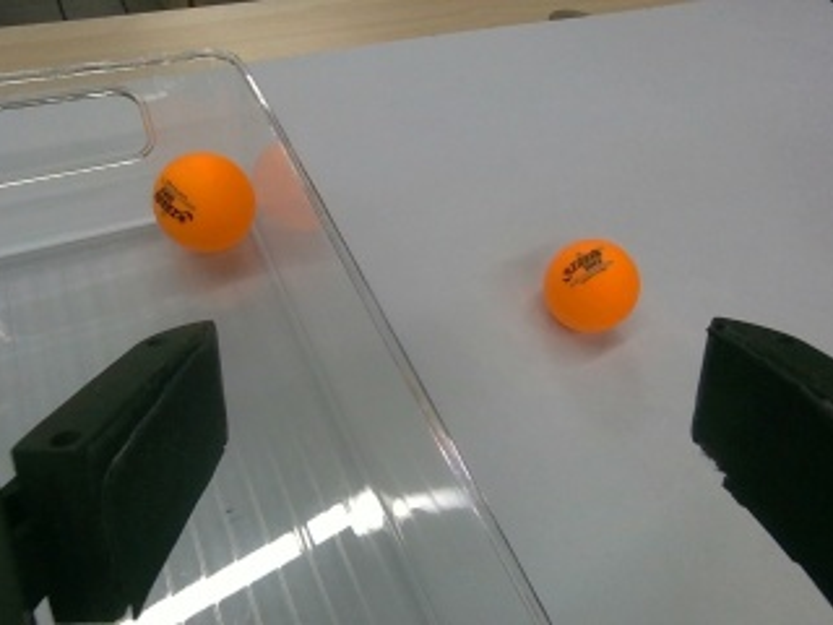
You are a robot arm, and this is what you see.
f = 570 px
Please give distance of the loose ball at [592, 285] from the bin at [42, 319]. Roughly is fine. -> 22 centimetres
